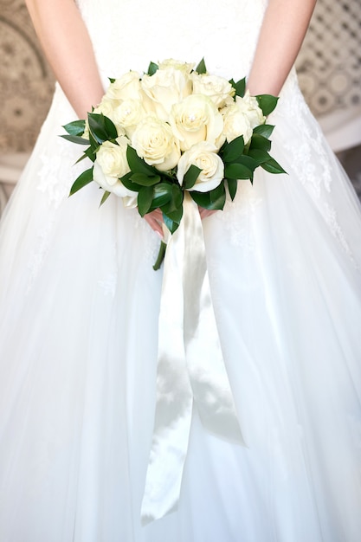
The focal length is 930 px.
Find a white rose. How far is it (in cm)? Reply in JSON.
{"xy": [112, 167], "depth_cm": 110.9}
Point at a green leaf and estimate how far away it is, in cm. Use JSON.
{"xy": [174, 204], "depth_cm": 111.3}
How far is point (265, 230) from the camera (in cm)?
123.7
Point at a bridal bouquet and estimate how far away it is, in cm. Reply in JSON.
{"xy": [174, 138], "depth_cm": 110.8}
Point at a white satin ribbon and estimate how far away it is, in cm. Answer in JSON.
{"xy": [185, 366], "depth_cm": 114.2}
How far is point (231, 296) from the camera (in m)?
1.204
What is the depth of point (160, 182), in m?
1.127
